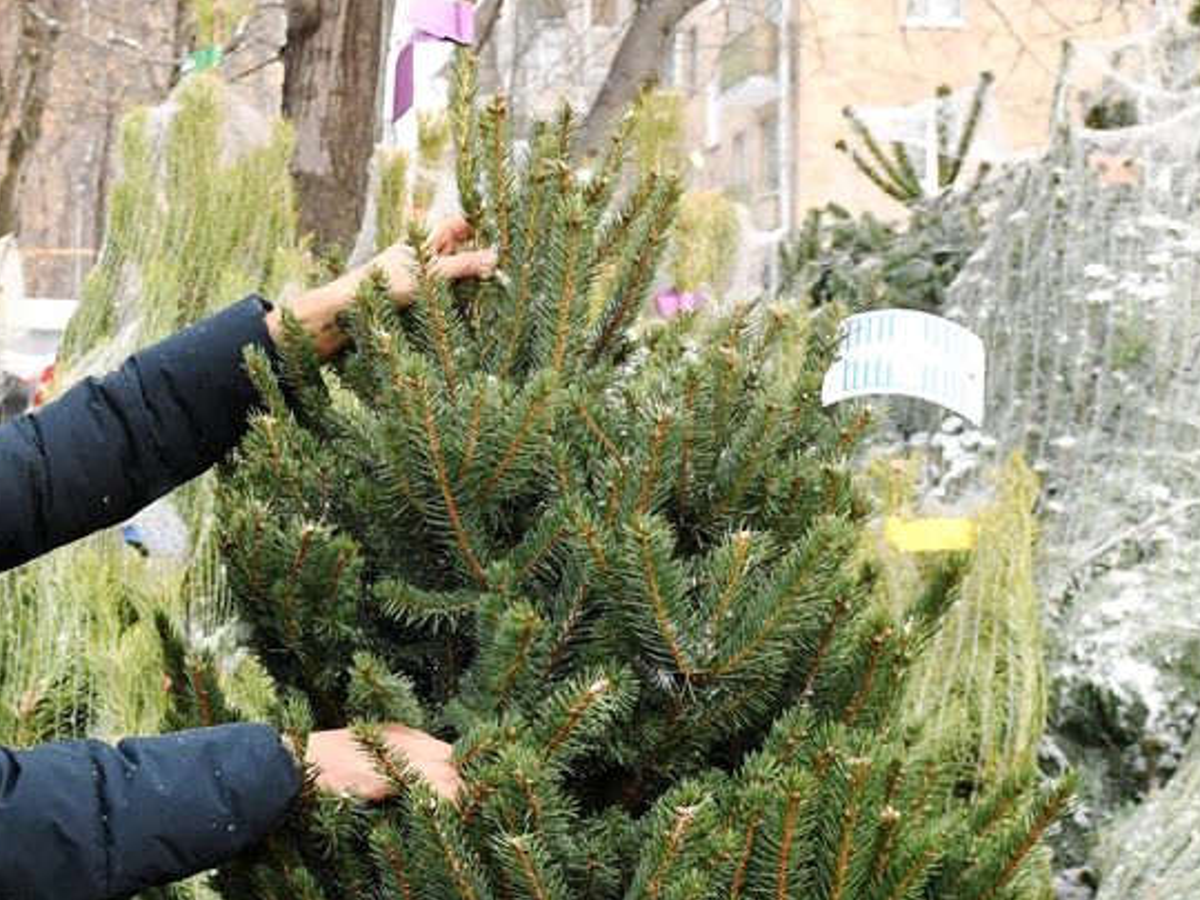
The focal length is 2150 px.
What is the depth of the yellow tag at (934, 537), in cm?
327.0
